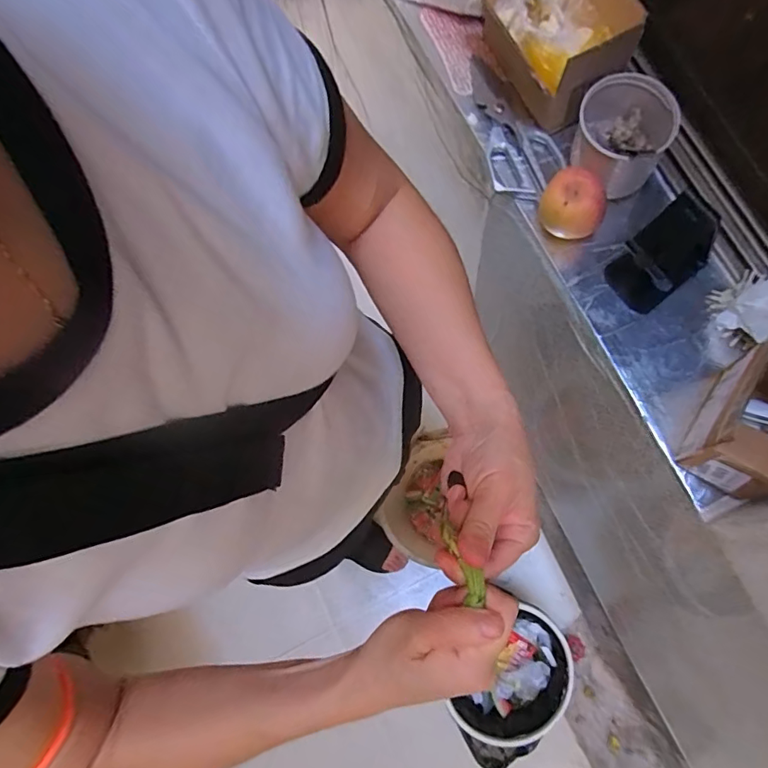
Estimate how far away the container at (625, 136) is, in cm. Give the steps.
Edge pixels: (672, 94), (606, 198)
True size ≈ 14.4 cm
Apparent size = sqrt((672 - 606)^2 + (198 - 94)^2) = 123 px
Focal length ≈ 490 px
Depth = focal length * true size / apparent size = 490 * 14.4 / 123 = 57.4 cm
